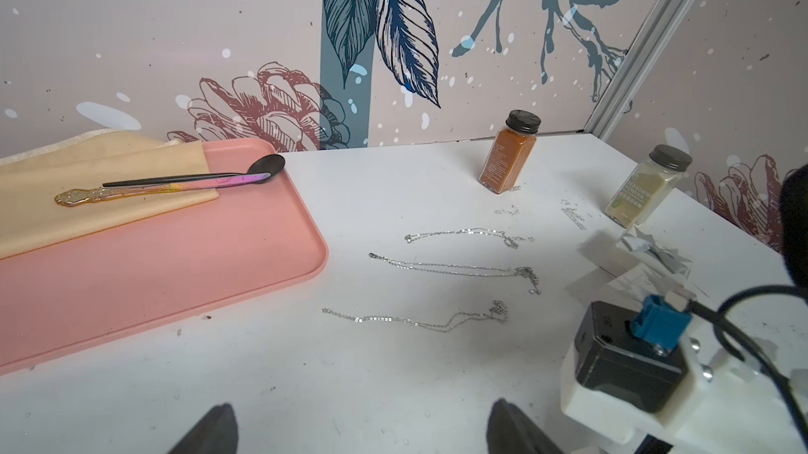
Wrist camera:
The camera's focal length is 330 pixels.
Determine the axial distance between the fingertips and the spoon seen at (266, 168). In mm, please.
365 mm
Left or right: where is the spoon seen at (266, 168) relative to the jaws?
left
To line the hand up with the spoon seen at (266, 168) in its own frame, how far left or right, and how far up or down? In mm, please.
125 mm to the left / 39 mm down
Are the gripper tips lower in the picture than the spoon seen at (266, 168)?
yes
